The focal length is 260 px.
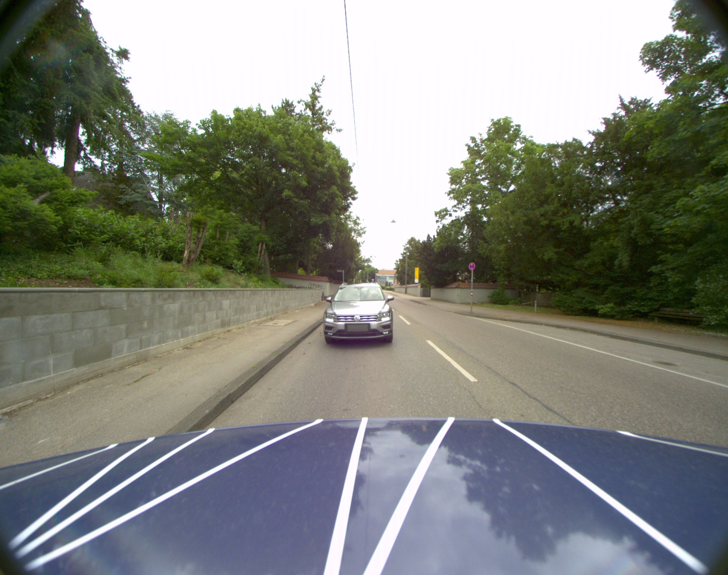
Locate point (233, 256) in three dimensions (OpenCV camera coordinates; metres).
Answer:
(-7.03, -1.80, 13.61)

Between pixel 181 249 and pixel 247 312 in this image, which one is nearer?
pixel 247 312

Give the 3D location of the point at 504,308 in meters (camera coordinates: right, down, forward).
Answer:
(10.54, 1.38, 19.36)

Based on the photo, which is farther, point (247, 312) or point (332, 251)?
point (332, 251)

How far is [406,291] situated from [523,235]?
38.1 metres

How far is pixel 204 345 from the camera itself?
613cm

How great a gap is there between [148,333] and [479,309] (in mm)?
19028

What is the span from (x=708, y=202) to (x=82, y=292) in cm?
1456

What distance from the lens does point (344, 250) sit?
26.6 meters

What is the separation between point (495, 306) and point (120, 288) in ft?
75.1

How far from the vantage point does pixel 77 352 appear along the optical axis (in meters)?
3.45

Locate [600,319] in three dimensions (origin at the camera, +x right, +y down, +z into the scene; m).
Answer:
(12.11, 1.51, 13.14)

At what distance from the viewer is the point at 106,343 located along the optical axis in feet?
12.7

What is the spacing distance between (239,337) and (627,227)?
1485 cm

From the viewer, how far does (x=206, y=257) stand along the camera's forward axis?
1134 cm

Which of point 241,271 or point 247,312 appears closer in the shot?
point 247,312

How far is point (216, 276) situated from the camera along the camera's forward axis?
8.89m

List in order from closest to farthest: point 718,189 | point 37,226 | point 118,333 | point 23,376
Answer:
point 23,376 < point 118,333 < point 37,226 < point 718,189

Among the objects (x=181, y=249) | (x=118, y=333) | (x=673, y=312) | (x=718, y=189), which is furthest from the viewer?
(x=673, y=312)

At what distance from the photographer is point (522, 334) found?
362 inches

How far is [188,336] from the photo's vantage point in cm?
563

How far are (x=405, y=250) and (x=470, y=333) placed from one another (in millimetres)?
56473

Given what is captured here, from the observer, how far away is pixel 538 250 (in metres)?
15.2
